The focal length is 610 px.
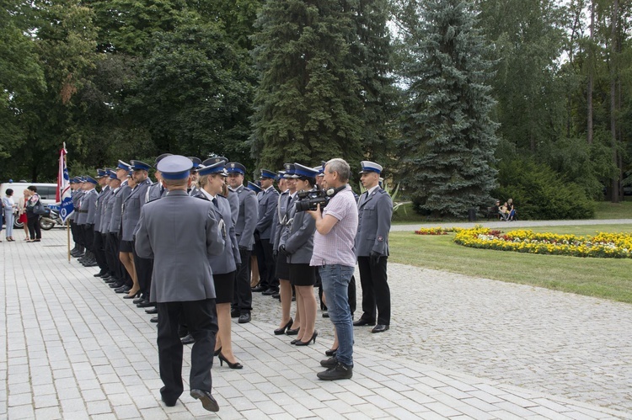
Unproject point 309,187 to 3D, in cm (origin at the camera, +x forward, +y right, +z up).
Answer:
(671, -7, 25)

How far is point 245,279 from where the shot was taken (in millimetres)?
8492

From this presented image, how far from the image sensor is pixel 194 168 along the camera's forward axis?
7.42 m

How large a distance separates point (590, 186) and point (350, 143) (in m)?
17.6

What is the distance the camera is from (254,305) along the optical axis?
31.9 ft

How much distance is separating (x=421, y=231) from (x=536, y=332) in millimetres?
16476

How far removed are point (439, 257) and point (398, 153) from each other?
22.1 metres

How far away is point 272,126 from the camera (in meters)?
34.1

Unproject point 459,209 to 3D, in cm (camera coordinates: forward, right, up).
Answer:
(3378, 795, 5)

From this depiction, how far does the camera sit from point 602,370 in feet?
19.7

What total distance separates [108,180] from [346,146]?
23235mm

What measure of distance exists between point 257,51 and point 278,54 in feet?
9.43

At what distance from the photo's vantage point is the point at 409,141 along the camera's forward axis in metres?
35.8

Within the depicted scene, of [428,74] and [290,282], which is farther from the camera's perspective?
[428,74]

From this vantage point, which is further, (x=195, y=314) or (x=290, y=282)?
(x=290, y=282)

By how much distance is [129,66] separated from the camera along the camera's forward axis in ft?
127

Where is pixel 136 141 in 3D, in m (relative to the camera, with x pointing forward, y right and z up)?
(38.12, -11.18, 4.26)

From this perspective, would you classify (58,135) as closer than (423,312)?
No

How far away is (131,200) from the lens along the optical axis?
10.1 meters

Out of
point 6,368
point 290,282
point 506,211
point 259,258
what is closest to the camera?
point 6,368

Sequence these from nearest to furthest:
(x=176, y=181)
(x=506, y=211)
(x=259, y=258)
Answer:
1. (x=176, y=181)
2. (x=259, y=258)
3. (x=506, y=211)

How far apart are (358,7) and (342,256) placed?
34.1 meters

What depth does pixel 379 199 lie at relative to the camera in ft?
25.1
